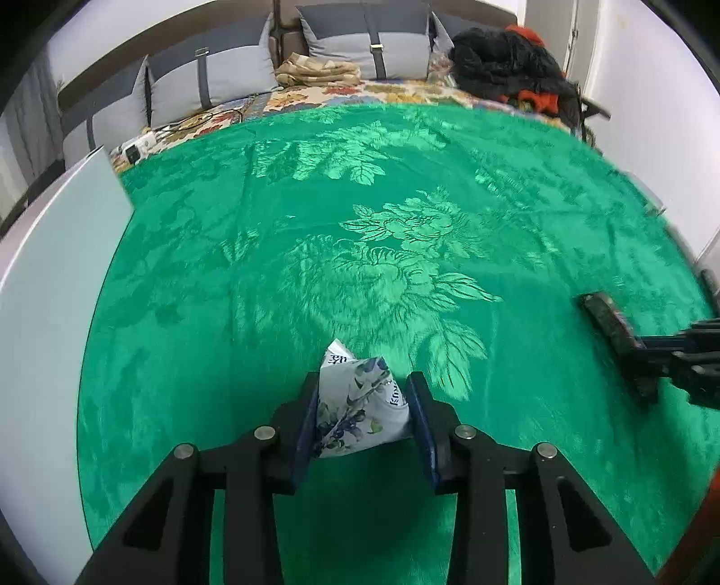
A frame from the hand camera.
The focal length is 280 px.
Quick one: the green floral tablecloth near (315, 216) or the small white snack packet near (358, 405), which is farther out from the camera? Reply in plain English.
I'd go with the green floral tablecloth.
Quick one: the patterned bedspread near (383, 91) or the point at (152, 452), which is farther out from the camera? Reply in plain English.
I'd go with the patterned bedspread near (383, 91).
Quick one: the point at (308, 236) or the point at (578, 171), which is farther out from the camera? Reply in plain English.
I'd go with the point at (578, 171).
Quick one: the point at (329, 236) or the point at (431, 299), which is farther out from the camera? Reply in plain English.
I'd go with the point at (329, 236).
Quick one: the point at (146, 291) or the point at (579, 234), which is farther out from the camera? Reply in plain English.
I'd go with the point at (579, 234).
